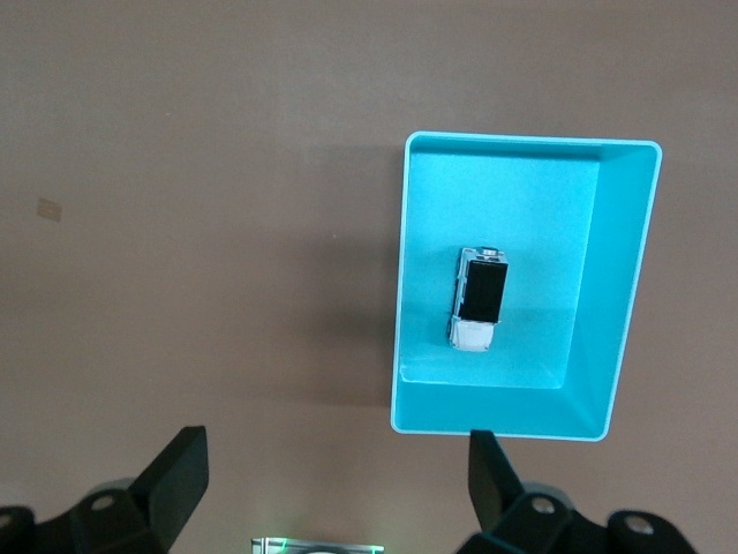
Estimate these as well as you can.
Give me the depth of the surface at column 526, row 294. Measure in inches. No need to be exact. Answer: about 22in
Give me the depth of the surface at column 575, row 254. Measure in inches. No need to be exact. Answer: about 21in
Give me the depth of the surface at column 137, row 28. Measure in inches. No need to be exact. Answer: about 19in
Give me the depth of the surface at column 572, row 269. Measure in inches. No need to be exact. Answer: about 22in
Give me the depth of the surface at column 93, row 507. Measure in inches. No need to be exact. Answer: about 4in
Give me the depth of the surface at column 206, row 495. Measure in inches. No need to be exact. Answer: about 25in
